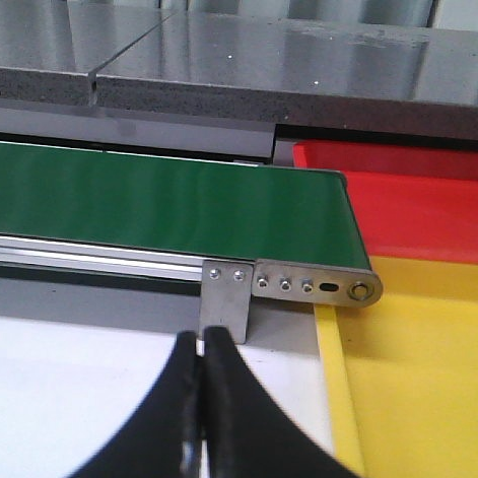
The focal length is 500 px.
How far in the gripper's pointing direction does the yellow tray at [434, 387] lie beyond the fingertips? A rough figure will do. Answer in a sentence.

The forward offset of the yellow tray at [434, 387] from the gripper's fingertips along the gripper's pointing direction is 17cm.

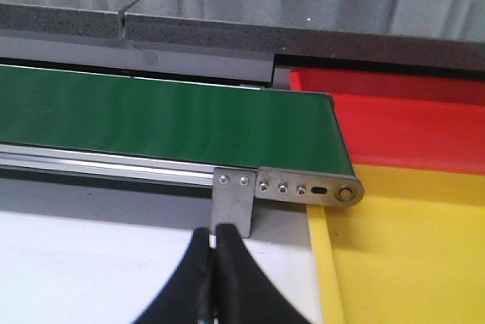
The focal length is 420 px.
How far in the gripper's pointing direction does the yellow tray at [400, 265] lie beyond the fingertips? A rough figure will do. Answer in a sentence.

The forward offset of the yellow tray at [400, 265] from the gripper's fingertips along the gripper's pointing direction is 18cm.

